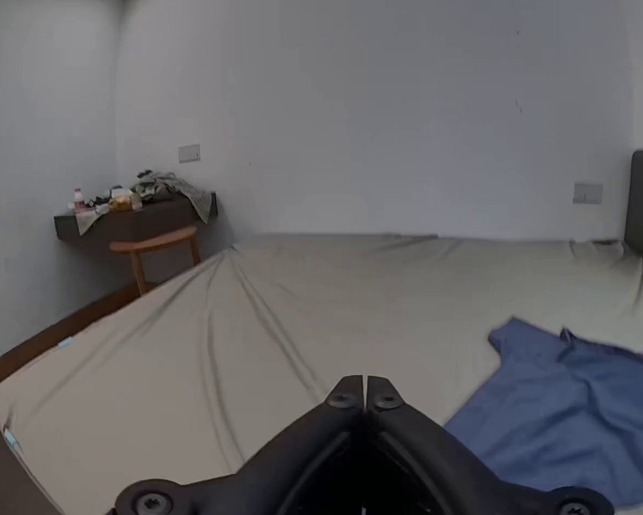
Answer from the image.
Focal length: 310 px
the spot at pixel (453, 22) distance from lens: 42.7 inches.
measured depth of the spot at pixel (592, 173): 42.3 inches.
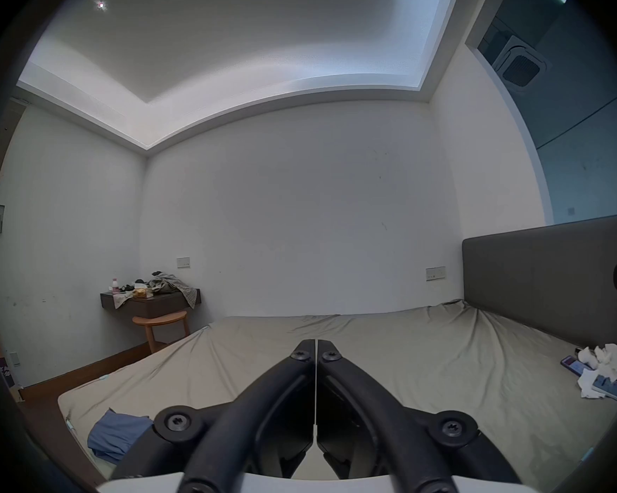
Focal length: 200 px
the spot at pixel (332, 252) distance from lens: 58.8 inches.
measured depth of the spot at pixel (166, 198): 70.6 inches.
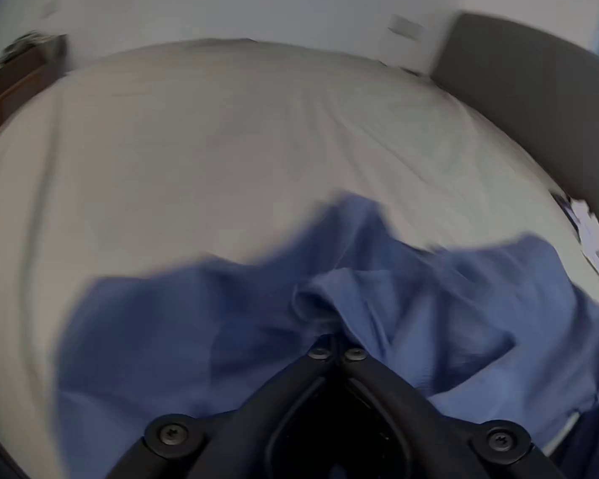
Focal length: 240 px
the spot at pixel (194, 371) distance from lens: 4.7 inches.
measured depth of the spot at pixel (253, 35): 36.0 inches.
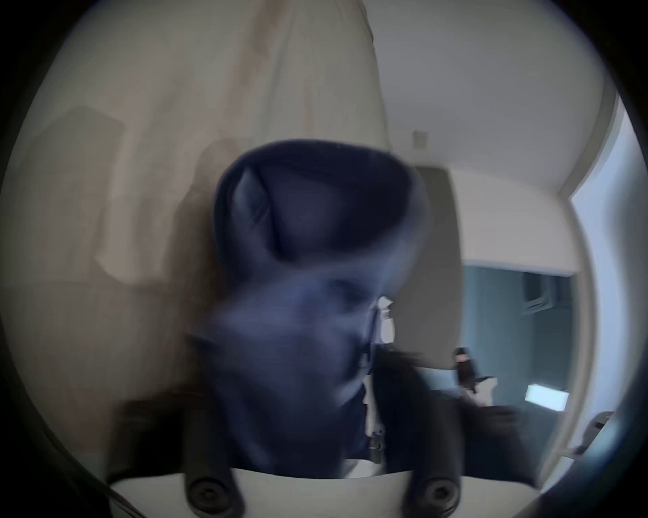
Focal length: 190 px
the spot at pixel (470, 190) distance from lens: 46.0 inches.
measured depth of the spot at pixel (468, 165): 47.4 inches.
